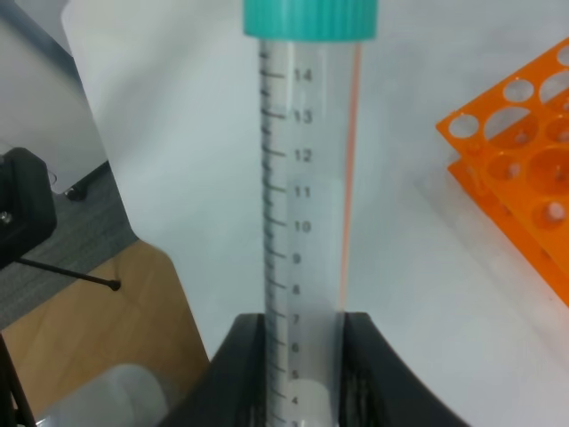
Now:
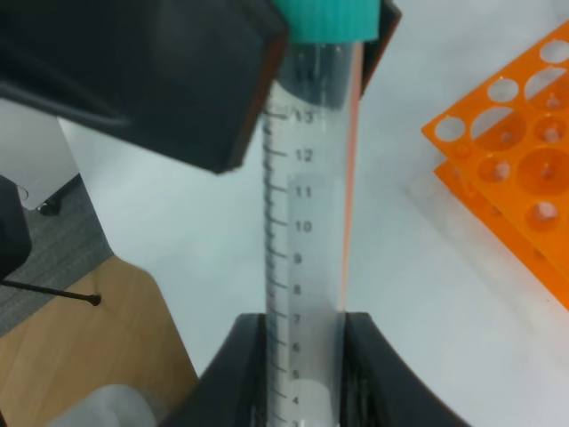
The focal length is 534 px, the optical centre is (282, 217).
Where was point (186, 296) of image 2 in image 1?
[200, 279]
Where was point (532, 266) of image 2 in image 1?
[538, 265]
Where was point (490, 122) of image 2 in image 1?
[506, 123]
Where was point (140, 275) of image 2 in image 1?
[160, 263]
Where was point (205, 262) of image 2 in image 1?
[220, 247]
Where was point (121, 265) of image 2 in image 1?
[141, 253]
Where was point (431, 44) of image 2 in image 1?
[453, 44]
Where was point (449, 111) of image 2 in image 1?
[464, 109]
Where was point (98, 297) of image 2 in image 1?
[118, 282]
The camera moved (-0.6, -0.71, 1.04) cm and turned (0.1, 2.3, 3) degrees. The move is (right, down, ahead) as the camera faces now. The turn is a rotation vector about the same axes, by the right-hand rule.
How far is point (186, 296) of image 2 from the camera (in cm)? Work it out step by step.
Same point in image 1: (200, 279)
Lens distortion: small
Without the rotation = (200, 279) rotated by (-0.1, -2.3, -3) degrees = (181, 285)
Disparity in y = 285 - 296 = -11 px
Pixels from centre = 285 - 217 = 68 px
Depth = (focal length × move down - pixels from centre × move ahead) / disparity = (534 × (-0.71) - 68 × 1.04) / (-11) = (-379.14 - 70.72) / (-11) = -449.86 / (-11) = 40.9 cm
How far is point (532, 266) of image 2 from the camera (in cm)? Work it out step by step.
Same point in image 1: (538, 265)
Lens distortion: small
Without the rotation = (538, 265) rotated by (-0.1, -2.3, -3) degrees = (514, 252)
Disparity in x = 514 - 532 = -18 px
Pixels from centre = 514 - 282 = 232 px
Depth = (focal length × move right - pixels from centre × move ahead) / disparity = (534 × (-0.6) - 232 × 1.04) / (-18) = (-320.4 - 241.28) / (-18) = -561.68 / (-18) = 31.2 cm
